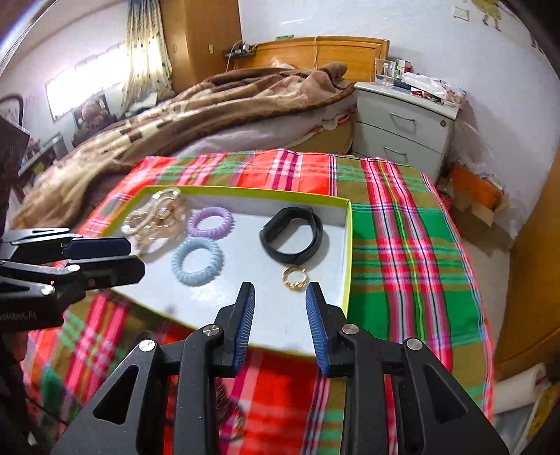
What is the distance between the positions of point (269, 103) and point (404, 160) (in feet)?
1.752

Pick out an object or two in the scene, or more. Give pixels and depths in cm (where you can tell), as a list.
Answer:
- plaid cloth [403,245]: 20.0 cm
- grey nightstand [403,133]: 62.9 cm
- gold ring [296,286]
- light blue coil hair tie [179,263]
- brown blanket [210,112]: 55.0 cm
- black wristband [280,254]: 18.9 cm

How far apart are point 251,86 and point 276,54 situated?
693 millimetres

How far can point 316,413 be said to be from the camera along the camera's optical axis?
109 millimetres

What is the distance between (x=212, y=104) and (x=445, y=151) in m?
1.027

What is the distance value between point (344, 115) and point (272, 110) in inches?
15.26

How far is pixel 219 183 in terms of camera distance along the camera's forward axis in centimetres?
29.3

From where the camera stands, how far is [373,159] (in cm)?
33.0

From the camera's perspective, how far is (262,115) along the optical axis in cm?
55.6

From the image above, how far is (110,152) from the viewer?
24.41 inches

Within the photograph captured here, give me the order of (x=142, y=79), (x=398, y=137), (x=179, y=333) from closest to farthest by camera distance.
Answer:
(x=179, y=333) < (x=398, y=137) < (x=142, y=79)

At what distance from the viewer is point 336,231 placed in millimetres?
220

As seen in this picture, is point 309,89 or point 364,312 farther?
point 309,89

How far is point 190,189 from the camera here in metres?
0.250

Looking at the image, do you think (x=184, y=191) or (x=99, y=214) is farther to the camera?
(x=99, y=214)

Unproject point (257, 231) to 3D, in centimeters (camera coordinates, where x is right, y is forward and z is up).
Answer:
(-2.3, 22.7, 0.3)

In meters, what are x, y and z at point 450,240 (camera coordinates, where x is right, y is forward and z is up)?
(0.204, 0.195, -0.007)

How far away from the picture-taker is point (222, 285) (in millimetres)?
185
